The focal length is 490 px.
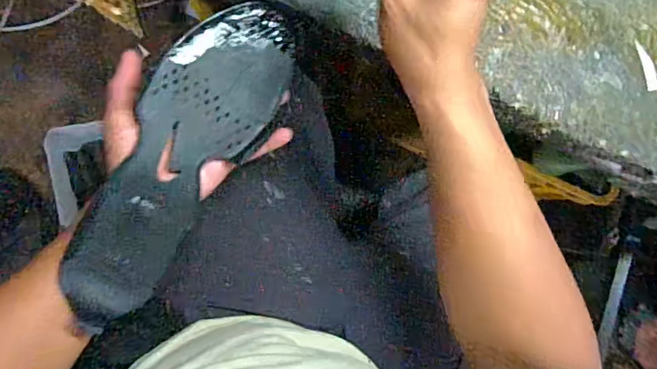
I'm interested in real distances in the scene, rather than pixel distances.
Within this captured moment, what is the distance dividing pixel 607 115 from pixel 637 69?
0.065 metres

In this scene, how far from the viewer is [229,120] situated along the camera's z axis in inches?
17.10

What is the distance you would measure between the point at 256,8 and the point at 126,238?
0.232 meters

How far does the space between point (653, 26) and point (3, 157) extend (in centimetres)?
110.5

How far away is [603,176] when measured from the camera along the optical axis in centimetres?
55.4

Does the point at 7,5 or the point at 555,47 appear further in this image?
the point at 7,5

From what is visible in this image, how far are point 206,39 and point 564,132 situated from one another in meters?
0.384

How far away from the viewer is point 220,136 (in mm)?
434

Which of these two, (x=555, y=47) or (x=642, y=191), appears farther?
(x=642, y=191)

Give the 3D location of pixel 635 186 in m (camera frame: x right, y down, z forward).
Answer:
(0.353, 0.000, 0.565)

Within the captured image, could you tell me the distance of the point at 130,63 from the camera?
0.397m

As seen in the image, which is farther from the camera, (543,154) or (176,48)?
(543,154)

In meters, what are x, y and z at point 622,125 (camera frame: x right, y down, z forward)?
(0.322, -0.066, 0.534)

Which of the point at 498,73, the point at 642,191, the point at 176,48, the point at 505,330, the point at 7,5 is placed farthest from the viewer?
the point at 7,5

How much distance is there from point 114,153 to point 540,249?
0.342 metres

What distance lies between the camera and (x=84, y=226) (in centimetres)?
39.5

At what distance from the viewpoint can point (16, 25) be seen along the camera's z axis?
3.192ft

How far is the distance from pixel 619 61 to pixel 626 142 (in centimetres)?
8.9

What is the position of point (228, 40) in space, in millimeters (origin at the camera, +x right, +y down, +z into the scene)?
(-90, -130, 429)

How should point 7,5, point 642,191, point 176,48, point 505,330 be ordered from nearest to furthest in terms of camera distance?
point 505,330
point 176,48
point 642,191
point 7,5

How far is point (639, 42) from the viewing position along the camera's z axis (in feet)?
1.760

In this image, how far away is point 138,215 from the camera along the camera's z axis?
418 mm

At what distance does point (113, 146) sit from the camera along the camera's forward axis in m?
0.397
